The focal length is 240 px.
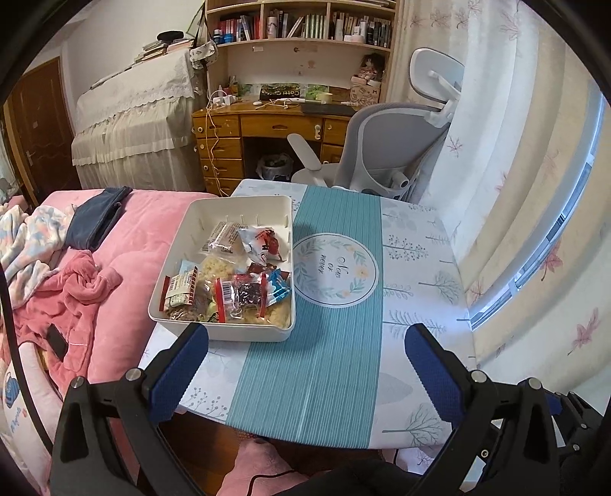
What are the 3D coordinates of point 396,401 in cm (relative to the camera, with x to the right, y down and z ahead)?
(15.9, 24.6, 33.1)

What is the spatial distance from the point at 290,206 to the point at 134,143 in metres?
1.547

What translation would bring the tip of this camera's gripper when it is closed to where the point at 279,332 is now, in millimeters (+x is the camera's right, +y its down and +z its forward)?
(-38, 80, 222)

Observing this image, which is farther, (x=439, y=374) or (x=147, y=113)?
(x=147, y=113)

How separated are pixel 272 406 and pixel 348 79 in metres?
1.843

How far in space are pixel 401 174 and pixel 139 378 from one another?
0.894m

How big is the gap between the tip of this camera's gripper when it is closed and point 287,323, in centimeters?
24.6

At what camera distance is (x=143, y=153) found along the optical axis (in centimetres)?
127.8

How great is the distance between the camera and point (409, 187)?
91.2 cm

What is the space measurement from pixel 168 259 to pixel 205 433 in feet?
2.793

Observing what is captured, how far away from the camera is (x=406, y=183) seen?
779 millimetres

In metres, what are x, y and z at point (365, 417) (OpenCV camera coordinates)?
(0.100, 0.260, 0.315)

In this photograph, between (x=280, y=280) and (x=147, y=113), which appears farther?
(x=147, y=113)

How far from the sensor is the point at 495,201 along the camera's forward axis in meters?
0.369

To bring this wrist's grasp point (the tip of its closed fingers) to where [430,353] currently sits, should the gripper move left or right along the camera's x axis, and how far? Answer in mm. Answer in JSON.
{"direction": "right", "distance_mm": 54}

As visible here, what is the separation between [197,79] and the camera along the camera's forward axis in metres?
1.129

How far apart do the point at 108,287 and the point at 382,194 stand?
3.305ft

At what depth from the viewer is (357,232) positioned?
0.591 meters

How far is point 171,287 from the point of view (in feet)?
1.205

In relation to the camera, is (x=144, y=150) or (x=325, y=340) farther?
(x=144, y=150)

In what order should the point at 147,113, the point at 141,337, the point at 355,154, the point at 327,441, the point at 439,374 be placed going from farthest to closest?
the point at 147,113, the point at 355,154, the point at 141,337, the point at 327,441, the point at 439,374

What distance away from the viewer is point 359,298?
46.6cm

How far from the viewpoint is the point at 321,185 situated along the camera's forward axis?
81.7 cm

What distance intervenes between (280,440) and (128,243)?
832 millimetres

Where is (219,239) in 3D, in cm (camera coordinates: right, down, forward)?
(-18.6, -4.3, 49.1)

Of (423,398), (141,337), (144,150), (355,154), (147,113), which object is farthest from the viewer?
(144,150)

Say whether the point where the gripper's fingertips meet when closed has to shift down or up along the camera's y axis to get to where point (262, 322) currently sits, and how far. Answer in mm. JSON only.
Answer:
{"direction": "down", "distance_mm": 67}
